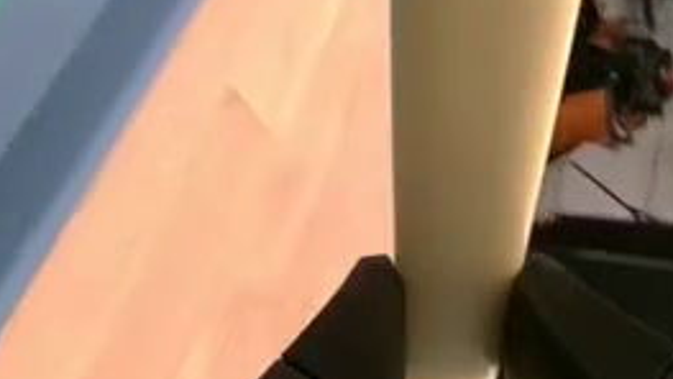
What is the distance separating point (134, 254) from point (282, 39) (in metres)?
0.130

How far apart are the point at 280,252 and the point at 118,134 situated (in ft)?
0.479

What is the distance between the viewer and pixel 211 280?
36.9 centimetres

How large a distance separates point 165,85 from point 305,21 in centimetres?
10.3

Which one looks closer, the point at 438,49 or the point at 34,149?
the point at 438,49

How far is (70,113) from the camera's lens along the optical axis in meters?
0.276

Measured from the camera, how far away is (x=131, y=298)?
1.076 ft

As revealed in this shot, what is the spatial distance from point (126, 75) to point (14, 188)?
0.054 metres

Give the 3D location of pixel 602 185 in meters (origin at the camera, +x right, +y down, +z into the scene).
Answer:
(1.253, -0.020, 3.862)

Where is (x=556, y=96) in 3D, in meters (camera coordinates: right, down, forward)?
(0.022, -0.009, 0.083)

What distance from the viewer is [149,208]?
33.0 cm

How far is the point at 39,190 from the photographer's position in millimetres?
262

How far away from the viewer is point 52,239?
10.32 inches

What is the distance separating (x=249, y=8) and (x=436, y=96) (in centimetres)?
30.2

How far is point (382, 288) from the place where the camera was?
0.305ft

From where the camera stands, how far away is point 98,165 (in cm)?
27.7

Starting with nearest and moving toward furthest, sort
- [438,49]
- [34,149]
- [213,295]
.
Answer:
[438,49]
[34,149]
[213,295]

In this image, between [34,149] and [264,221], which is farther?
[264,221]

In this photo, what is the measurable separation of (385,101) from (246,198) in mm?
139

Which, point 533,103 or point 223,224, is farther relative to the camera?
point 223,224

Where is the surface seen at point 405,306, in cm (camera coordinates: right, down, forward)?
(0.8, 1.3, 9.4)

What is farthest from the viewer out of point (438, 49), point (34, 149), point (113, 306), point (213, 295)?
point (213, 295)

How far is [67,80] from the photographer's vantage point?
0.282 m
